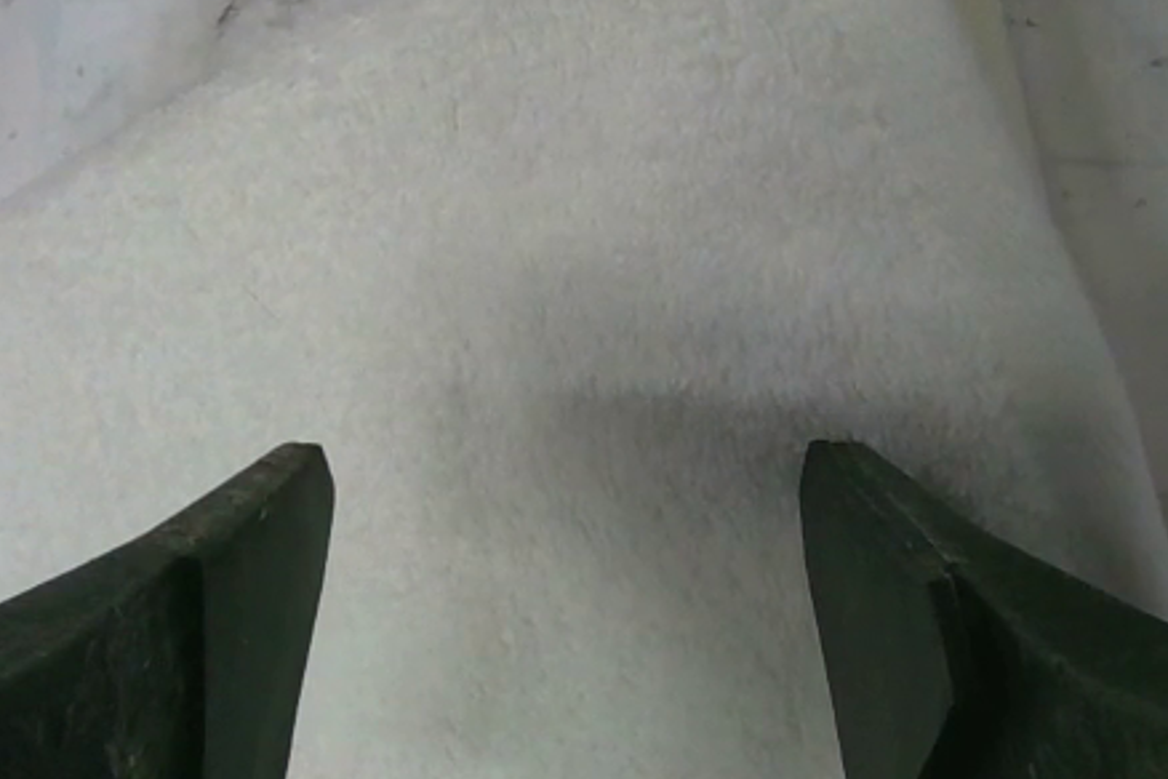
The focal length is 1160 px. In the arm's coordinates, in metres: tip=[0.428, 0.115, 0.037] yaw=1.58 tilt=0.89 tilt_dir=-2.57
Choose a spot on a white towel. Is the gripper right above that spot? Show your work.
White towel: at (585, 228)
Spot straight below the gripper: (655, 429)
Offset right in the picture ≈ -0.011 m
Offset up in the picture ≈ 0.029 m
Picture right, in the arm's axes = (cos(yaw), sin(yaw)) = (cos(1.58), sin(1.58)) = (-0.009, 1.000)
Picture up, in the arm's axes = (-sin(yaw), cos(yaw)) = (-1.000, -0.009)
Move = offset right × picture right + offset up × picture up = -0.011 × (-0.009, 1.000) + 0.029 × (-1.000, -0.009) = (-0.029, -0.011) m
Target = tip + move = (0.428, 0.115) + (-0.029, -0.011) = (0.399, 0.104) m
Length of the move = √((-0.029)² + (-0.011)²) = 0.031 m
Lined up (within 0.02 m)? 0.031 ≥ 0.02, so no
